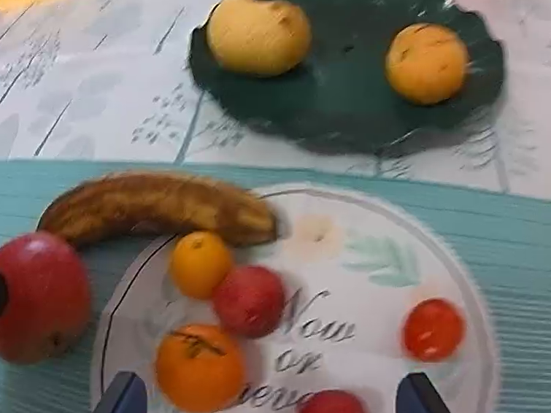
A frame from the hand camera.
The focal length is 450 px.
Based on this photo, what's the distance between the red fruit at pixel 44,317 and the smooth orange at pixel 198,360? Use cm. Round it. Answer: 8 cm
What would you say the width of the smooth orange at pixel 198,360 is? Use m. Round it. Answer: 0.04 m
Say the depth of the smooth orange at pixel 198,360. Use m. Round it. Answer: 0.18 m
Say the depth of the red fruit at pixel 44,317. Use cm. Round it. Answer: 18 cm
